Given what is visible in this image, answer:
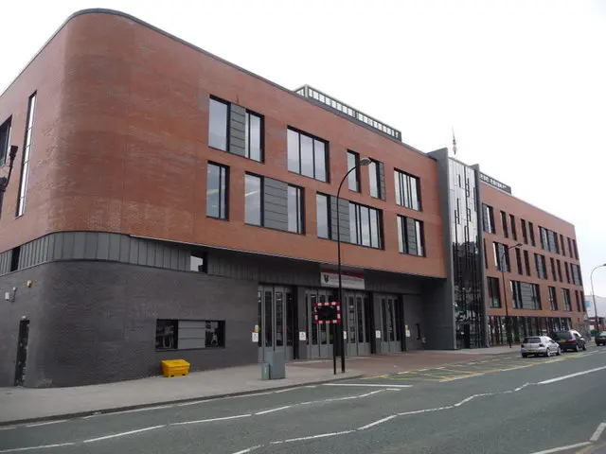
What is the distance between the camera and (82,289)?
18984mm

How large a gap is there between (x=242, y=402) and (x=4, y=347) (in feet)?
48.3

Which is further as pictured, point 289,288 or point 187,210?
point 289,288

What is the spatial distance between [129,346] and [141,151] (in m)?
8.42

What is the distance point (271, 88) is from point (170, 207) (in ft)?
33.5

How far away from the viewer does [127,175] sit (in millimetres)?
20641

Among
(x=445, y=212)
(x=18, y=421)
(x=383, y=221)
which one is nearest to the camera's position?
(x=18, y=421)

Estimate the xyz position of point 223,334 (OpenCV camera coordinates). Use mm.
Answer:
(-3991, 5425, 24203)

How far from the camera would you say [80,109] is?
20.5 metres

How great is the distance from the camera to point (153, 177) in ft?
70.5

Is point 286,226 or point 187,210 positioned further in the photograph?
point 286,226

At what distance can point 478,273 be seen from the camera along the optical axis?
42.9m

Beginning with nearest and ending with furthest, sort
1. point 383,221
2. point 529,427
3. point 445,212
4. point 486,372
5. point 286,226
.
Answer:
point 529,427 < point 486,372 < point 286,226 < point 383,221 < point 445,212

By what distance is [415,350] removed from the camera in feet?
126

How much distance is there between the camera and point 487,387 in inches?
619

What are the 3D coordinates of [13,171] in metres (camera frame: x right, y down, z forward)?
(-15.13, -2.90, 25.08)

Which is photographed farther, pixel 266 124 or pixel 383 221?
pixel 383 221

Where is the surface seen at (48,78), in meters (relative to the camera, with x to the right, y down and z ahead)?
(-12.15, -7.12, 22.91)

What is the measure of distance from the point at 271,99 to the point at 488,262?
29.4m

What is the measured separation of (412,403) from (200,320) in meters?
13.2

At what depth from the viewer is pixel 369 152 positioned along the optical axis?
112 ft

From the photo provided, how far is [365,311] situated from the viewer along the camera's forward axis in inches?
1384

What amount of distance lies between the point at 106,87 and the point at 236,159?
23.1 feet
